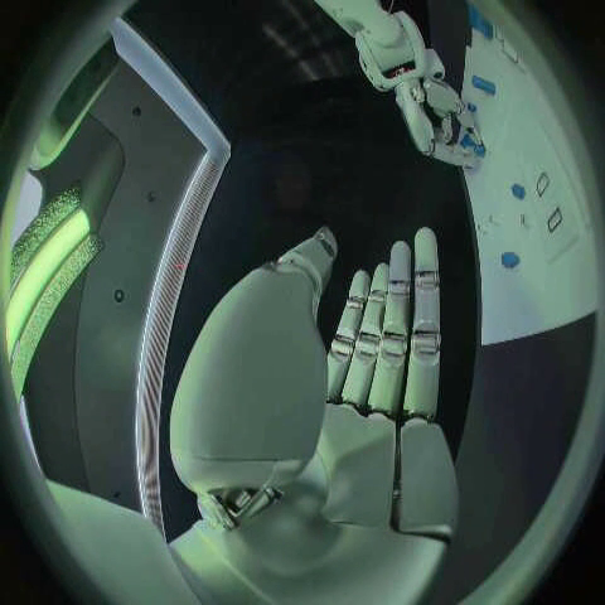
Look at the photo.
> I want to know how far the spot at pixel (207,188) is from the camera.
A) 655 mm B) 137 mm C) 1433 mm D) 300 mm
C
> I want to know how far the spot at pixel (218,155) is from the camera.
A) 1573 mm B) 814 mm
A
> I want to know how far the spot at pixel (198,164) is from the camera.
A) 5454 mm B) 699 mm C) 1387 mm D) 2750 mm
C
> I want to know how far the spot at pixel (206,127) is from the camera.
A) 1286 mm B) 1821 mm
A
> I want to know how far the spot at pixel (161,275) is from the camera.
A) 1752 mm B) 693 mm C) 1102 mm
C
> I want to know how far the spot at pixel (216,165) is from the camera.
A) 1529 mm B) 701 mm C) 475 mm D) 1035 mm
A
